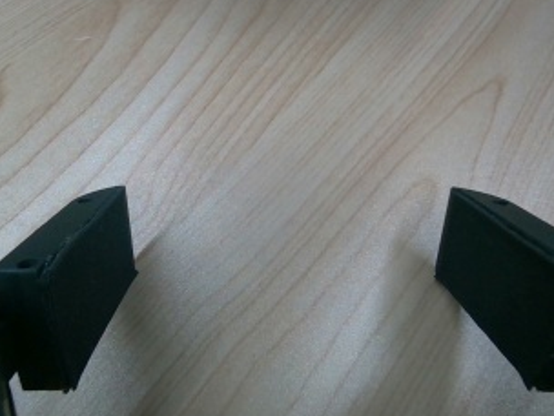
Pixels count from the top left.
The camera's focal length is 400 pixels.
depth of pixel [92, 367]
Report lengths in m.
roughly 0.090 m
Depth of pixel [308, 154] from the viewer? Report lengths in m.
roughly 0.118 m
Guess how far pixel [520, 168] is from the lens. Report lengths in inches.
roughly 4.7 in
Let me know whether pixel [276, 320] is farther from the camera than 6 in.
nope
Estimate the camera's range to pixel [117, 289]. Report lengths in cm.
roughly 8.2 cm
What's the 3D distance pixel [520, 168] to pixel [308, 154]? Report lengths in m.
roughly 0.062 m
